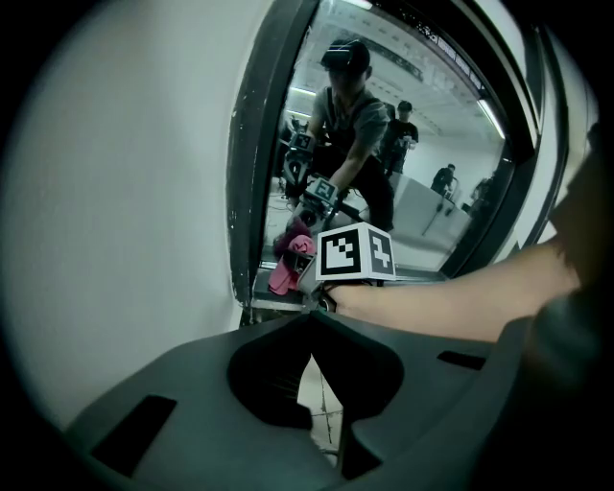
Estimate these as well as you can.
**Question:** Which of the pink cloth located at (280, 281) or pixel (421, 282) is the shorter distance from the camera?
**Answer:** the pink cloth located at (280, 281)

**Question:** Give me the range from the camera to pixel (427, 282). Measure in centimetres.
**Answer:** roughly 52.2 centimetres

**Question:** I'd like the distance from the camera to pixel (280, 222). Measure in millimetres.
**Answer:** roughly 960 millimetres

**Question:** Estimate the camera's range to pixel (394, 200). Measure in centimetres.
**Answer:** roughly 107.3 centimetres

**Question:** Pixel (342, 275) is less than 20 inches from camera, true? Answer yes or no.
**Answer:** yes

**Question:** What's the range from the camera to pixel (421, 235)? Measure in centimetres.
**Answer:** roughly 128.1 centimetres

